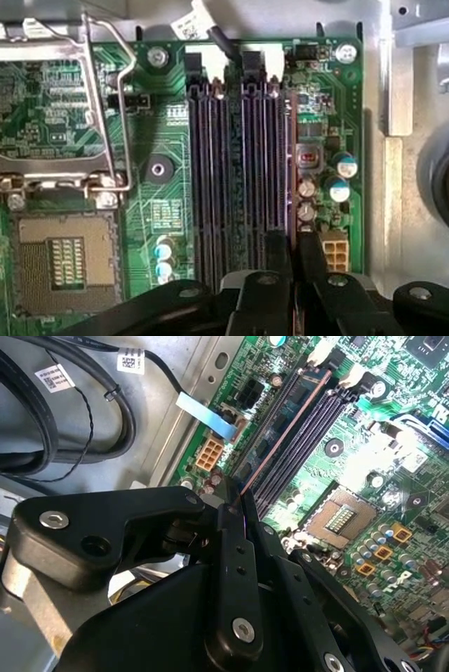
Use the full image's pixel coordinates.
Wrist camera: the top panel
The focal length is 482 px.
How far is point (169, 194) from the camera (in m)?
0.189
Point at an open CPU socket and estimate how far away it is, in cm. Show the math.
Location: (65, 262)
Edges: (14, 266), (116, 262)
Span in pixels = √((116 − 14)² + (266 − 262)²) = 102 px
Real span ≈ 4.0 cm
Depth = focal length × real span ÷ span in pixels = 482 × 4.0 ÷ 102 = 18.9 cm
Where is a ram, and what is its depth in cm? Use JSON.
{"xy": [292, 170], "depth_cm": 18.0}
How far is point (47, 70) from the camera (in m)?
0.183
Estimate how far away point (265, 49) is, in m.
0.188
